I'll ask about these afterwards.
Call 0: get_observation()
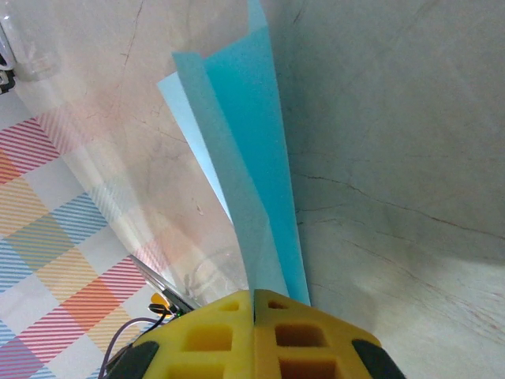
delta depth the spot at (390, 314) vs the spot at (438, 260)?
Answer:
2.9 centimetres
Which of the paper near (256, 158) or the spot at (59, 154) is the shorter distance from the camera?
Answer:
the paper near (256, 158)
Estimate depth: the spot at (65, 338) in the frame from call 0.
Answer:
64.2 centimetres
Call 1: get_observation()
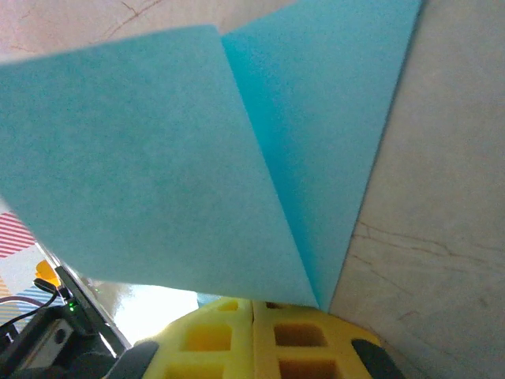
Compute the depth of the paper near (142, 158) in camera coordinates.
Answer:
6.3 centimetres
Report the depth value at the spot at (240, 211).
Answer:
6.4 centimetres
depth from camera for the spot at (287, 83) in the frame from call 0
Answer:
8.4 centimetres
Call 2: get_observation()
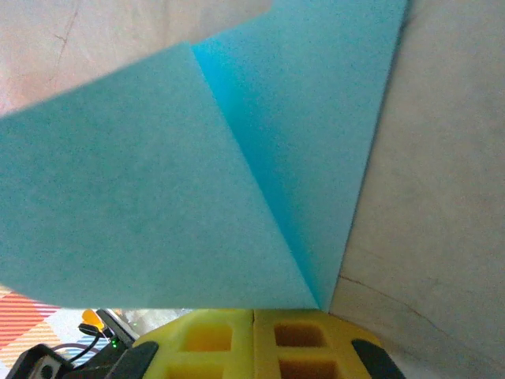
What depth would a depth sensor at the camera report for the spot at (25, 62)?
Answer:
13.8 centimetres
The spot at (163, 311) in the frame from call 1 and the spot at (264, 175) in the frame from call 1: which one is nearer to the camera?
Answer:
the spot at (264, 175) in the frame from call 1
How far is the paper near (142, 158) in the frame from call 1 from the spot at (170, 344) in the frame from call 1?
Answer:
3.8 centimetres
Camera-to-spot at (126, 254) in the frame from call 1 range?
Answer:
7.3 centimetres
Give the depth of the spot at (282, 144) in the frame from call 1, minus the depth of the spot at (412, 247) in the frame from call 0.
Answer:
-2.3 centimetres
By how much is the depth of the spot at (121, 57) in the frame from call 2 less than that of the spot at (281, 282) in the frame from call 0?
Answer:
4.0 centimetres
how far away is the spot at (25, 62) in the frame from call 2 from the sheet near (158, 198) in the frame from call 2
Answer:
12.5 centimetres
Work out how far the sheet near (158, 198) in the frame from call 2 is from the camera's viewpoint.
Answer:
6.3 centimetres
